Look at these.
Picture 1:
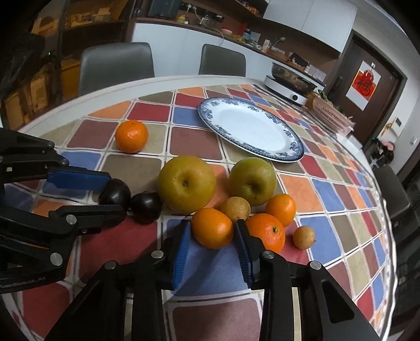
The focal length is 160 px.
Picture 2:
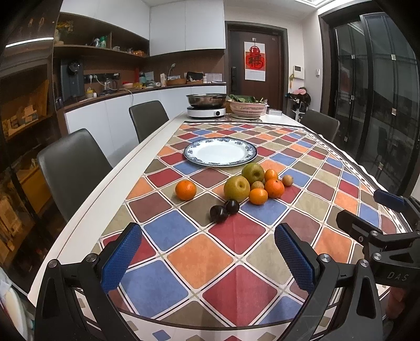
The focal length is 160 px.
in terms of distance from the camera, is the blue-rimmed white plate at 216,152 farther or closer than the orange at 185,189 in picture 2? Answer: farther
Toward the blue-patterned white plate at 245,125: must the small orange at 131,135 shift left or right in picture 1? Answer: right
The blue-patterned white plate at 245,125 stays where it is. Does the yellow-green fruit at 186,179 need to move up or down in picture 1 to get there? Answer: up
